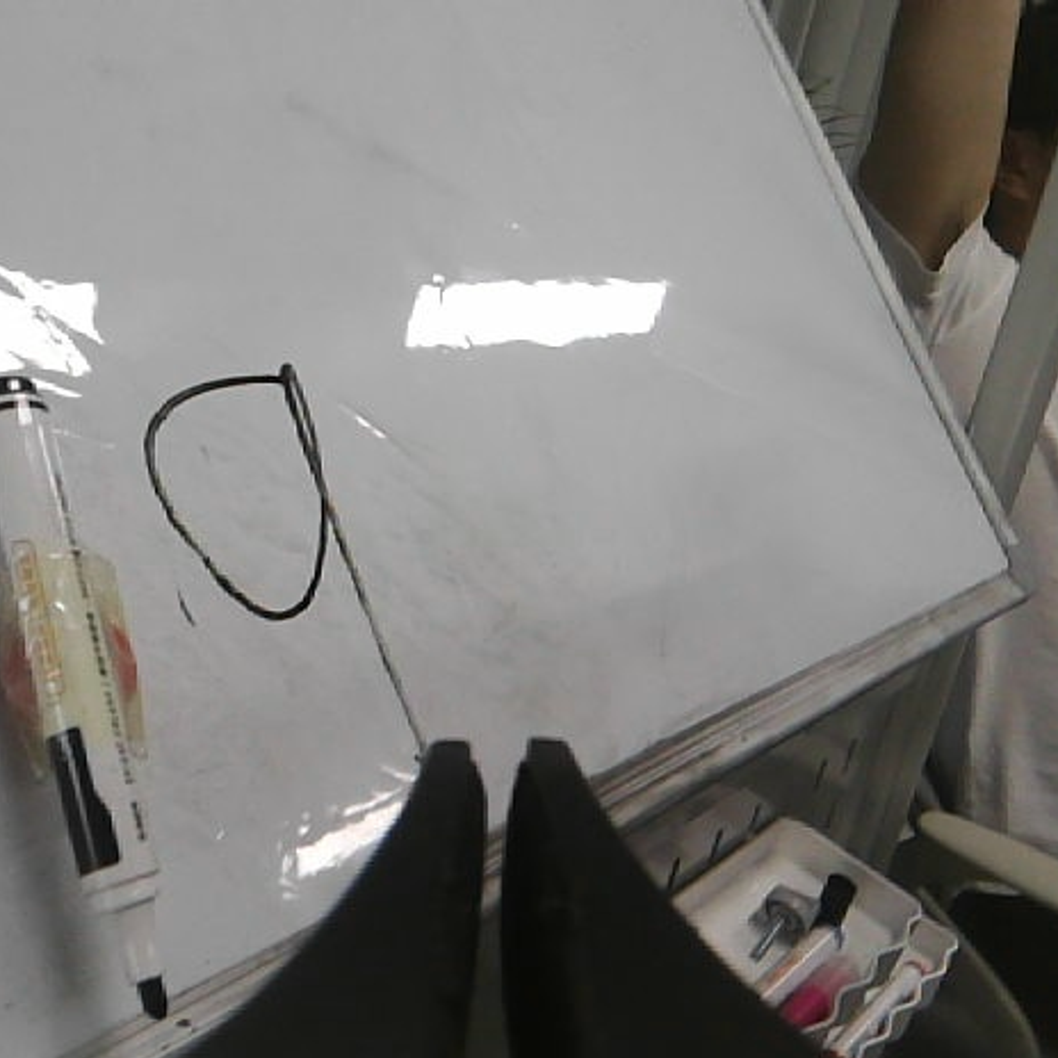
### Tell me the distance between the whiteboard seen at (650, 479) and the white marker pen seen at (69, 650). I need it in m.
0.255 m.

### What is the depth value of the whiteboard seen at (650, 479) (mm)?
433 mm.

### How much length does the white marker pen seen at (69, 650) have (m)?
0.138 m.

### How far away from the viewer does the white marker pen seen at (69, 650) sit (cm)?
22.6 cm.

